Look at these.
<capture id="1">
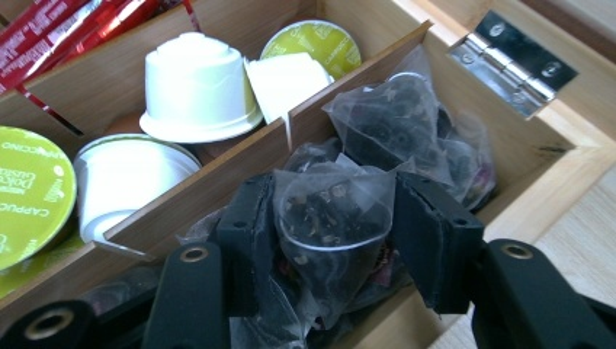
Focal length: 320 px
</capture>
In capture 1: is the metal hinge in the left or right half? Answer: right
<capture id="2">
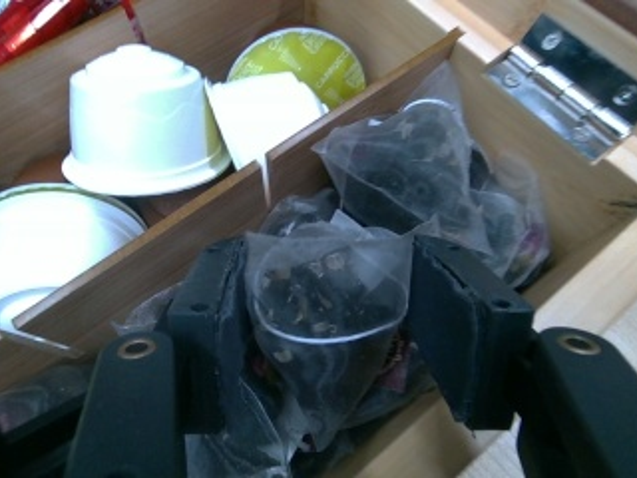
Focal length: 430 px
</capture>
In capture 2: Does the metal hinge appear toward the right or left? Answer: right
